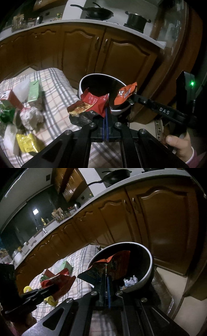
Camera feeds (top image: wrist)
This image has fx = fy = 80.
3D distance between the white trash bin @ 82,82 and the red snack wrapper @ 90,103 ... 0.184 m
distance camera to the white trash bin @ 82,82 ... 0.293 m
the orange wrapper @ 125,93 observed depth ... 0.195 m
